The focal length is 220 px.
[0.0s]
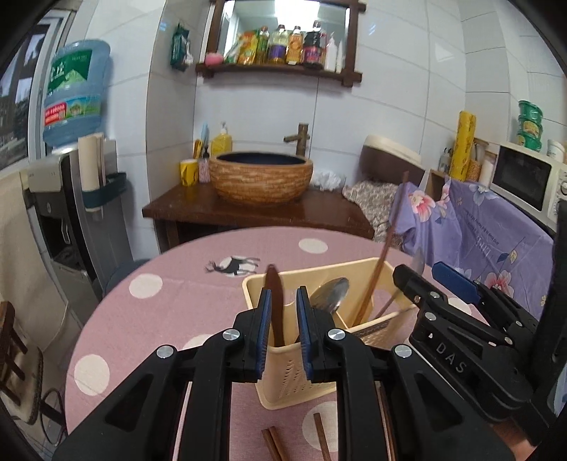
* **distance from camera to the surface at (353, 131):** 916 millimeters
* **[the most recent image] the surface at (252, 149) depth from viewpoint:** 977 millimeters
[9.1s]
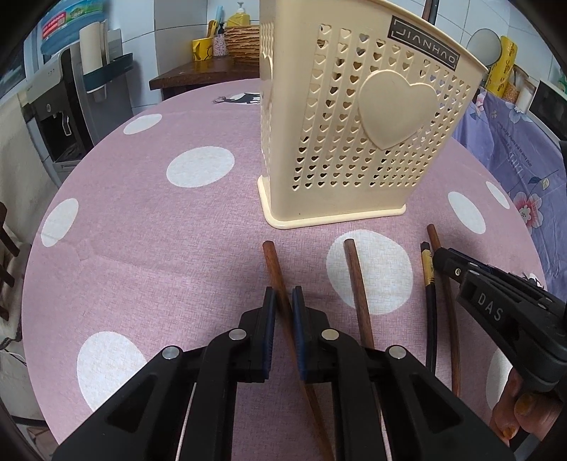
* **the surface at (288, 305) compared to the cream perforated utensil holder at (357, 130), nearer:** the cream perforated utensil holder at (357, 130)
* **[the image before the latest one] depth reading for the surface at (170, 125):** 711 millimeters
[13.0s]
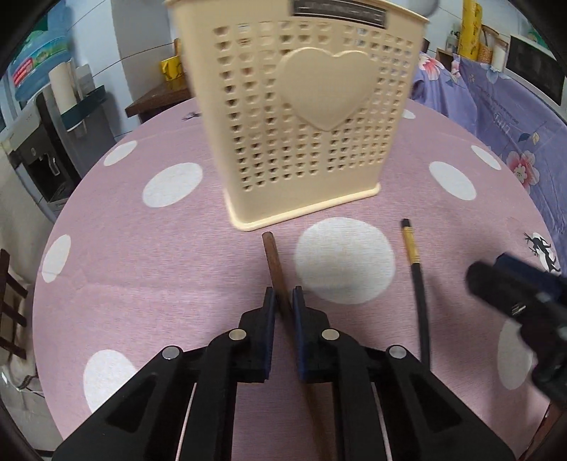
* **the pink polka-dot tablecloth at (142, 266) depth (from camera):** 144 millimeters
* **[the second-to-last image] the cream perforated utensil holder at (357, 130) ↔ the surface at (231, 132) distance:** 185 millimeters
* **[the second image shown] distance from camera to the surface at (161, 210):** 160 millimeters
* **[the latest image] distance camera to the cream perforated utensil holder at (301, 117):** 101 millimeters
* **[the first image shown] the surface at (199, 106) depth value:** 868 millimeters
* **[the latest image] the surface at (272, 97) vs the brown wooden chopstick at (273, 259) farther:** the brown wooden chopstick at (273, 259)
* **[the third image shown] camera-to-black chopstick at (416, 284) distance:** 125 millimeters
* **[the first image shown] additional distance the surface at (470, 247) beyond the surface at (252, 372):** 576 millimeters
